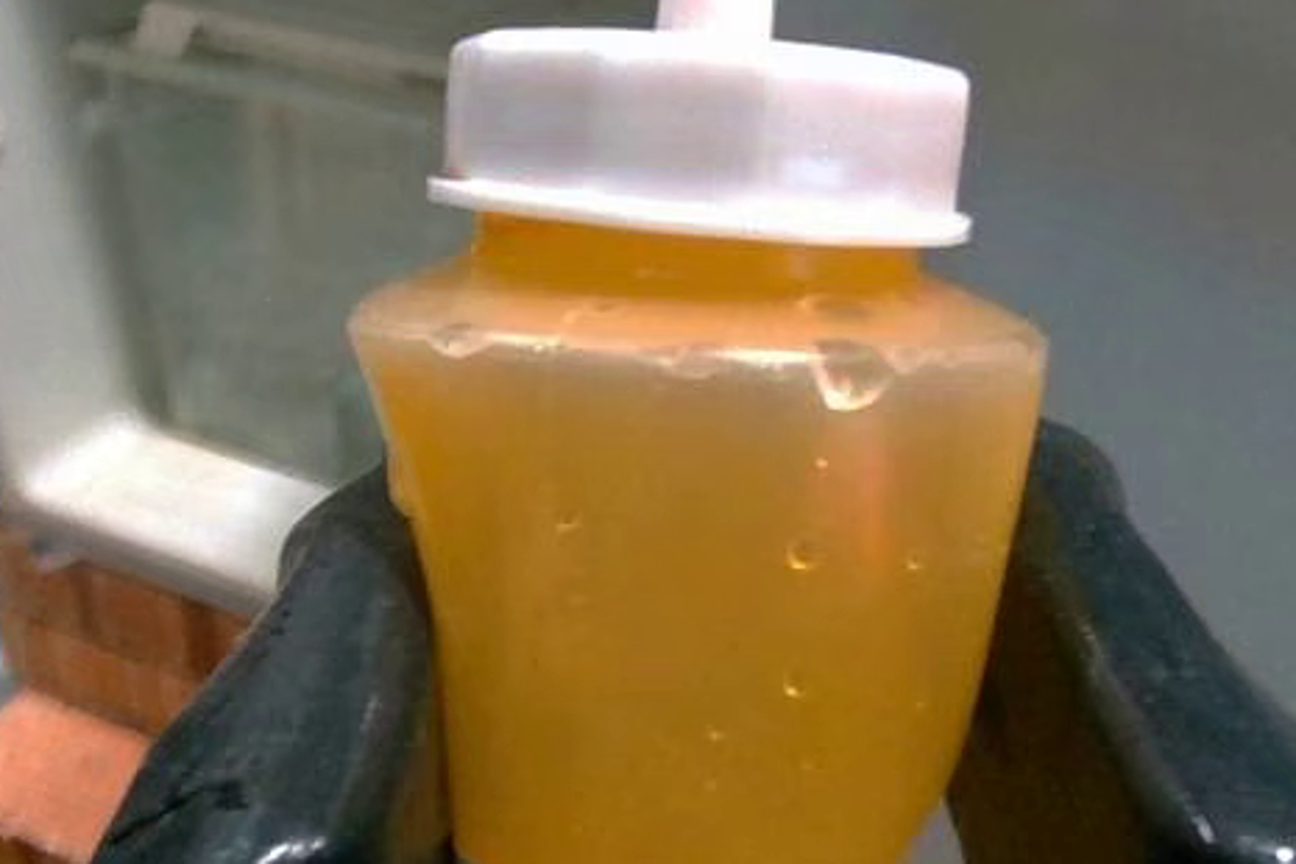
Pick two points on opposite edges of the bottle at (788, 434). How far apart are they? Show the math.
Physical span ≈ 4.0 cm
Endpoints: (388, 434), (1032, 434)
Span in pixels = 1032 - 388 = 644 px
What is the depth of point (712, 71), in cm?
6.2
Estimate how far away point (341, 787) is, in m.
0.06
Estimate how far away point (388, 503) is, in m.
0.07
